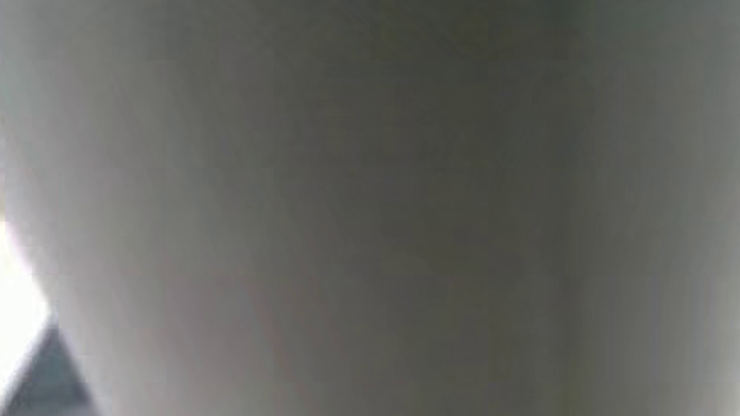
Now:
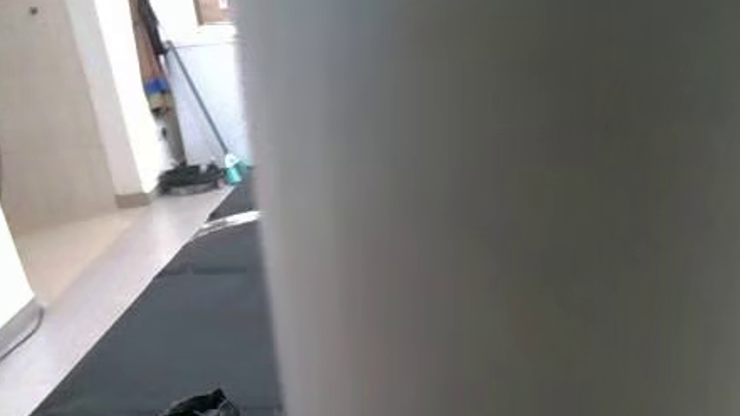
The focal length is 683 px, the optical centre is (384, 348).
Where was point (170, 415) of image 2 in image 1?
on the gripper
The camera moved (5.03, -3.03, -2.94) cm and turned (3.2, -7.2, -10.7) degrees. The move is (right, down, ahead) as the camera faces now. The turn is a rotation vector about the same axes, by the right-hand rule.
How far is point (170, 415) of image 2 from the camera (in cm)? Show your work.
Same point in image 1: it moves with the camera, so can't triangulate
Depth ≈ 9.9 cm
